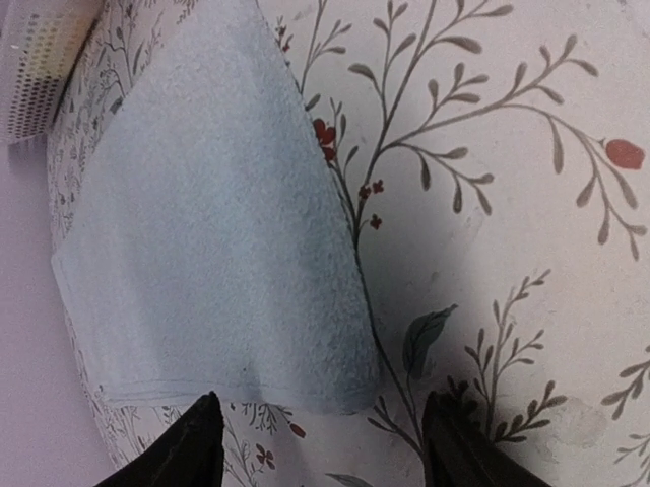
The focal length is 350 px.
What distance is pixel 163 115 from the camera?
0.520ft

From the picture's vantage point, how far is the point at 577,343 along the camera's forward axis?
6.9 centimetres

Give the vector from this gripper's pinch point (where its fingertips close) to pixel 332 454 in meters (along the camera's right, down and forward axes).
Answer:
(0.004, 0.034, 0.026)

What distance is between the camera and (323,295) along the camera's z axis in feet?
0.366

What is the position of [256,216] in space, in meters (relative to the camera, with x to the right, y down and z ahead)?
(-0.024, -0.008, 0.125)

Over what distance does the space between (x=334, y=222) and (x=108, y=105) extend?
24.6 centimetres

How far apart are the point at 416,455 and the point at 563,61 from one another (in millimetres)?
126

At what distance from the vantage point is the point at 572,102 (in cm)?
6.5

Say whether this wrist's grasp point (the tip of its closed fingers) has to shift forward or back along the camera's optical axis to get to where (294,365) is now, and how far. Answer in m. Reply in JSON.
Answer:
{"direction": "forward", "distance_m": 0.025}

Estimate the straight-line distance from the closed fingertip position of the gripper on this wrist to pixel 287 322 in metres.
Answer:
0.036

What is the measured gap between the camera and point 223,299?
139mm

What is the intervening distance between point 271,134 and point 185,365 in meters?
0.129

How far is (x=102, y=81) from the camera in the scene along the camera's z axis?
251 mm

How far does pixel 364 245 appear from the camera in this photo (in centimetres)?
10.5

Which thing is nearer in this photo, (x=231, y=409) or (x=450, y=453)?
(x=450, y=453)

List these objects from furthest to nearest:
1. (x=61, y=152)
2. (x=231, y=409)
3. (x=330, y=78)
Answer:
(x=61, y=152) > (x=231, y=409) > (x=330, y=78)

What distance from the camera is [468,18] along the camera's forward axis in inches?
3.06

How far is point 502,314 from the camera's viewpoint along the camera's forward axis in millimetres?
81

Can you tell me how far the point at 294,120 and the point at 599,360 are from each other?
0.119m

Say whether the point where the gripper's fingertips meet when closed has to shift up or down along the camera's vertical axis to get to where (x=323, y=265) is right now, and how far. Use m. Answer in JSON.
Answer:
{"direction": "up", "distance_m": 0.043}

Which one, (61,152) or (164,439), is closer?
(164,439)

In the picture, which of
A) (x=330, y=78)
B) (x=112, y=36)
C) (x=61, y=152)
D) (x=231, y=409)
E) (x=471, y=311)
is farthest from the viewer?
(x=61, y=152)

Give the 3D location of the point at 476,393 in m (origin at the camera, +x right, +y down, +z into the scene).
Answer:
(0.044, 0.044, 0.086)

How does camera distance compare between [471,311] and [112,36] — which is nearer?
[471,311]

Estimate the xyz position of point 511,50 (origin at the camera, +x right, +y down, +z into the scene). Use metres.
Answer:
(0.050, -0.050, 0.073)

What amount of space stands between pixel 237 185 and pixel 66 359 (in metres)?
0.508

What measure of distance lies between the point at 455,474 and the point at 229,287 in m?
0.105
